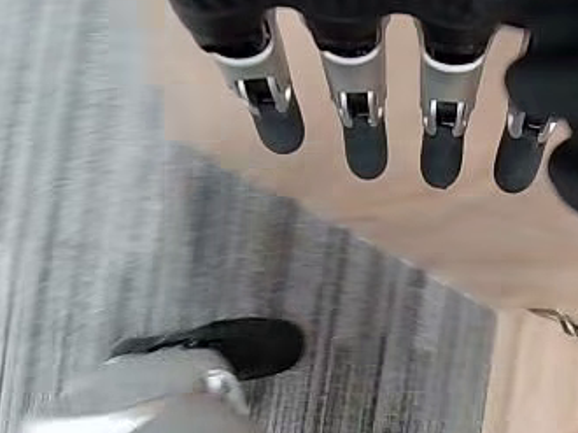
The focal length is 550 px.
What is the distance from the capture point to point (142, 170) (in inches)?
23.06

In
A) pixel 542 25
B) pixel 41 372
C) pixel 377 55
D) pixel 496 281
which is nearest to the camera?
pixel 542 25

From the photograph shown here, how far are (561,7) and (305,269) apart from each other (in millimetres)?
559

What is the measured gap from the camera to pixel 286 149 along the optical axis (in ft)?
0.642

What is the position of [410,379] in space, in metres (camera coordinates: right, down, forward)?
(0.143, 0.194, 0.627)

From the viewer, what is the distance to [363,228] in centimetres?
56.3

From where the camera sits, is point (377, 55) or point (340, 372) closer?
point (377, 55)

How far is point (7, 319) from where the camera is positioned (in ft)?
1.840

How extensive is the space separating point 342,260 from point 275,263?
7.4 centimetres

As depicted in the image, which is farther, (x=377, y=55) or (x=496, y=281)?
(x=496, y=281)

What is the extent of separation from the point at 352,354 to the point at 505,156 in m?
0.488

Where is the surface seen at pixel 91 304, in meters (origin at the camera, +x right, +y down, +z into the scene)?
(-0.185, 0.087, 0.571)

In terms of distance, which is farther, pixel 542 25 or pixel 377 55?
pixel 377 55

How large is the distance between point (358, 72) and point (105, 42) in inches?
18.85

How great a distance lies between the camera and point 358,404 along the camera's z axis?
612 millimetres

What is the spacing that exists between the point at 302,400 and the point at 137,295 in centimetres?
20.1

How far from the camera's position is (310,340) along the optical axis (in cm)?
60.4

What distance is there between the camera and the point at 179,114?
56.4 centimetres

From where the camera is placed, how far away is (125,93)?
0.588 meters

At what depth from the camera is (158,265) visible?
0.582 metres

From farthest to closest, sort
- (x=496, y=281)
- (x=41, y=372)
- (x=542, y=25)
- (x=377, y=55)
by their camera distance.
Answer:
1. (x=41, y=372)
2. (x=496, y=281)
3. (x=377, y=55)
4. (x=542, y=25)

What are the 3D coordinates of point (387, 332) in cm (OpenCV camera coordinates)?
(11.3, 13.3, 62.3)

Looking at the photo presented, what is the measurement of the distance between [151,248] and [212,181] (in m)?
0.089
